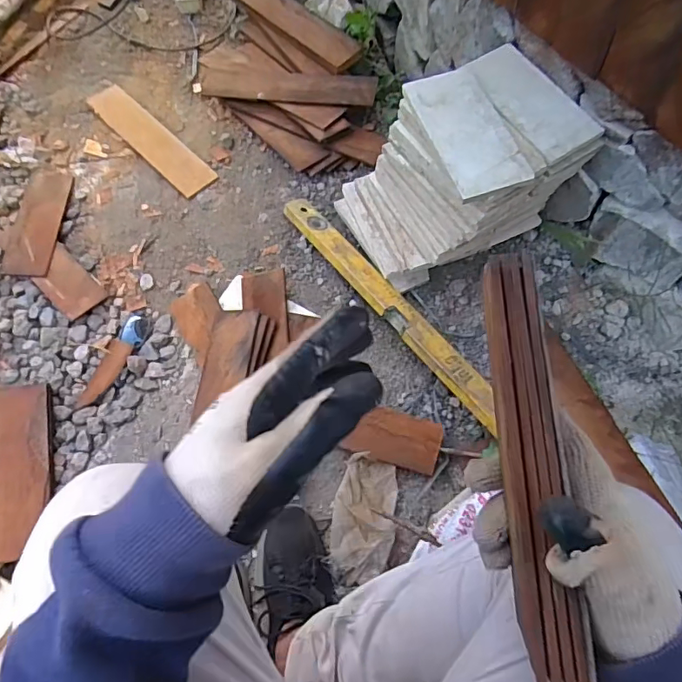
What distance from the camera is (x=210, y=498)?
21.5 centimetres

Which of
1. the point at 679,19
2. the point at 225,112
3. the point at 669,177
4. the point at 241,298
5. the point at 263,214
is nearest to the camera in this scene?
the point at 679,19

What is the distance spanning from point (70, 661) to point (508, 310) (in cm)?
26.9

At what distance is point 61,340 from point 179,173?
396 mm

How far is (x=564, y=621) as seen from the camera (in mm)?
274

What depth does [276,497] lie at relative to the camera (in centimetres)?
22.1

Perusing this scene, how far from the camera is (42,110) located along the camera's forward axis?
3.557 feet

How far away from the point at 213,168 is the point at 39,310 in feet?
1.387

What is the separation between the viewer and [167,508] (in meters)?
0.218

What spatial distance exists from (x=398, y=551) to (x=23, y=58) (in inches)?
51.89

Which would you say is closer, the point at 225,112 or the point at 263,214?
the point at 263,214

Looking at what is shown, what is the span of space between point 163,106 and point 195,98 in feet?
0.230

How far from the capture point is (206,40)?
1.190 m

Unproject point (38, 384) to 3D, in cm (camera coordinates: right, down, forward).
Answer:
(-48.2, 6.9, 80.2)

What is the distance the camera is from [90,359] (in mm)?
840

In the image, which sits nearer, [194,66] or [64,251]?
[64,251]

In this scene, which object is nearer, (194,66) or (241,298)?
(241,298)

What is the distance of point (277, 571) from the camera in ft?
2.105

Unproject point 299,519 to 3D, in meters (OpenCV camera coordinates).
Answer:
(-0.058, 0.250, 0.703)

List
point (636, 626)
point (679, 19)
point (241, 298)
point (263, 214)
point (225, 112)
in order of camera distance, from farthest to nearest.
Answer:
point (225, 112) > point (263, 214) > point (241, 298) > point (679, 19) > point (636, 626)

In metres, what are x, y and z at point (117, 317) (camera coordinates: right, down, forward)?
(-0.392, -0.042, 0.884)

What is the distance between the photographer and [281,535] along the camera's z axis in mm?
686

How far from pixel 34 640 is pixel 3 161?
42.50 inches
